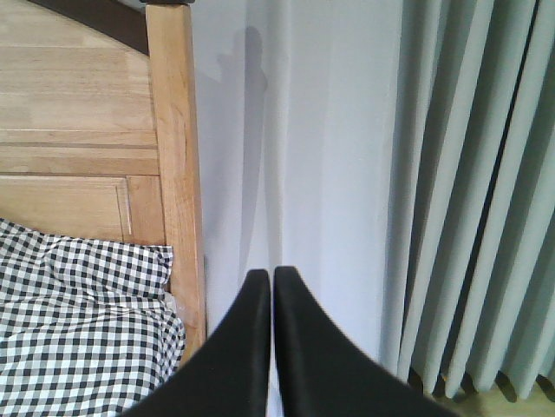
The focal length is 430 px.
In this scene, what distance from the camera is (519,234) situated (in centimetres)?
106.2

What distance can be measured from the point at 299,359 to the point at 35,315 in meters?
0.76

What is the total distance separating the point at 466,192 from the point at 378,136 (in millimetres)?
317

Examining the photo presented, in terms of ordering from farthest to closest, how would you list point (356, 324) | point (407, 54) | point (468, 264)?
point (468, 264) → point (356, 324) → point (407, 54)

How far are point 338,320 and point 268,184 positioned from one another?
1.188 feet

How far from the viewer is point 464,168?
1026 mm

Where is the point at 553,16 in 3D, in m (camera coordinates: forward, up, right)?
(0.840, 0.339, 0.557)

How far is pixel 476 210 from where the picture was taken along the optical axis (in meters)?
1.02

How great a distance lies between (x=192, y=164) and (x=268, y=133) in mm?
175

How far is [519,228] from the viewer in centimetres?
106.0

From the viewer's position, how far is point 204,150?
0.91 m

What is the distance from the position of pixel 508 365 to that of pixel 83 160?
1279mm

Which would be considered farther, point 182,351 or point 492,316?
point 492,316

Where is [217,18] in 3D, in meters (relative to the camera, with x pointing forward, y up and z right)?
(0.820, 0.325, -0.097)

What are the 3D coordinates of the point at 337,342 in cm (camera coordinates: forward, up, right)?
(8.0, -2.8, 1.3)

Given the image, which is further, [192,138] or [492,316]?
[492,316]

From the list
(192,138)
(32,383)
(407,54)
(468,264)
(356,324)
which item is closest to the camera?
(32,383)

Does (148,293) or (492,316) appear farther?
(492,316)

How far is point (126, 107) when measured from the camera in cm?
76.2

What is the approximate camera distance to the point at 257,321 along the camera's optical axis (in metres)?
0.09

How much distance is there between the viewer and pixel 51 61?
738 mm

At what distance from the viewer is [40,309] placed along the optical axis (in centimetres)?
71.7

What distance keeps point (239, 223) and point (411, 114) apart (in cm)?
44.8
